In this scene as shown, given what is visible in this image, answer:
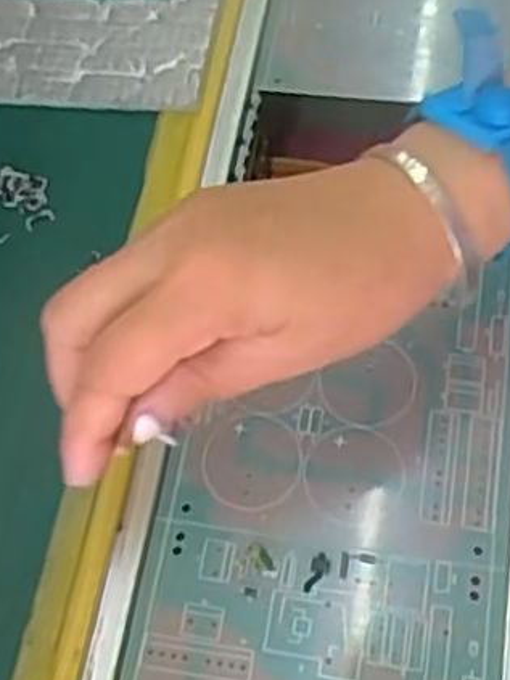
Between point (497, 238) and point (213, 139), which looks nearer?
point (497, 238)

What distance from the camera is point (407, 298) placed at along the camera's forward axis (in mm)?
285

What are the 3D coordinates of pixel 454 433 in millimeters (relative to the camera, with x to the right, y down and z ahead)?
(72, 34, 362)

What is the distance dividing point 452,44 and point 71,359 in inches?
9.66

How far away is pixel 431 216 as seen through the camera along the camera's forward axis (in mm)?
286

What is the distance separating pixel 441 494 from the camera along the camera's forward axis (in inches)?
13.93

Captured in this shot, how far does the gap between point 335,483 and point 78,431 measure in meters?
0.115

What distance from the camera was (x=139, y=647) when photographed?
0.344 m

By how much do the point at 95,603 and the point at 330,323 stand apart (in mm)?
136

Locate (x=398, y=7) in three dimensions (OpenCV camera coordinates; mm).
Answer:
(65, -151, 444)

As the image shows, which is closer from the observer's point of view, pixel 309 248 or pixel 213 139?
pixel 309 248

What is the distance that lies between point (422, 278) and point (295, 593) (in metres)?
0.124

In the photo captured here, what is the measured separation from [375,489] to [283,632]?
58mm

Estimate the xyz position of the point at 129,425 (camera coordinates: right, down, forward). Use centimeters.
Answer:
(-3.6, 2.4, 29.1)

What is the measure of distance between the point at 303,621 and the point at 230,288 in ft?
0.437

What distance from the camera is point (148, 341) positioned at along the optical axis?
0.270m

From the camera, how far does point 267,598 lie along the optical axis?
345 mm

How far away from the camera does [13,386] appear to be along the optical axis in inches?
14.92

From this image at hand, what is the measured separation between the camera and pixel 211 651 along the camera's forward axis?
1.118 feet

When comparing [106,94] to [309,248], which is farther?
[106,94]

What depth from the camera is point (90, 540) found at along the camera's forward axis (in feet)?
1.152
